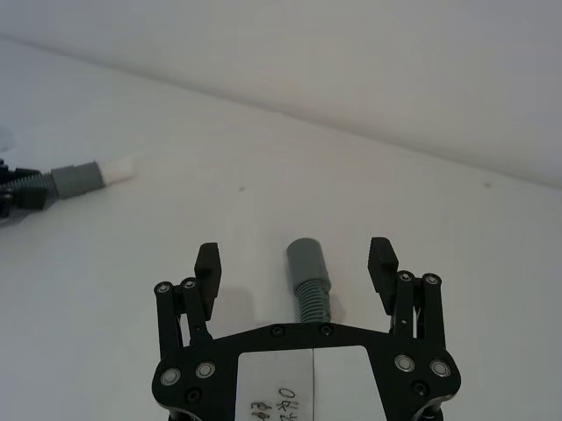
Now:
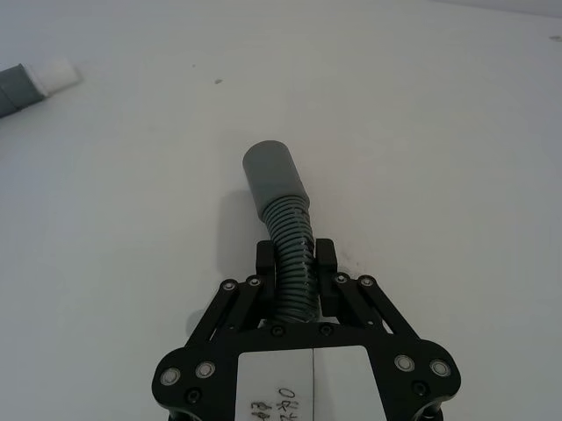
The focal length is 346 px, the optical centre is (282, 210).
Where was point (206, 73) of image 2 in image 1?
[235, 184]
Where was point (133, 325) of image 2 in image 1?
hidden
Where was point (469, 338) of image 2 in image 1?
hidden
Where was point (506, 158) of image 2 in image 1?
[454, 274]
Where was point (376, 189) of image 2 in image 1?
[359, 288]
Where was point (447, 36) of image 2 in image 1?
[413, 179]
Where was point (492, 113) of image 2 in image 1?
[444, 239]
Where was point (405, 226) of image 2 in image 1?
[380, 318]
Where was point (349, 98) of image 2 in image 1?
[342, 216]
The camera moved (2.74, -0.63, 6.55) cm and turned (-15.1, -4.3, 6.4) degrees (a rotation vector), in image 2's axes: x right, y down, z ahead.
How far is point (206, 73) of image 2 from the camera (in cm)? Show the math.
Same point in image 1: (235, 184)
Lens distortion: small
With the camera's turn undone = (235, 184) rotated by (15.1, 4.3, -6.4) degrees = (251, 93)
Disparity in x = 251 − 206 = 45 px
Pixels from centre = 251 − 282 = -31 px
Depth = (focal length × move right − pixels from centre × move ahead) / disparity = (346 × 2.74 − (-31) × 6.55) / 45 = (948.04 − (-203.05)) / 45 = 1151.09 / 45 = 25.6 cm
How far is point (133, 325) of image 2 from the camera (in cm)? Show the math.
Same point in image 1: hidden, so can't triangulate
Depth ≈ 16.7 cm
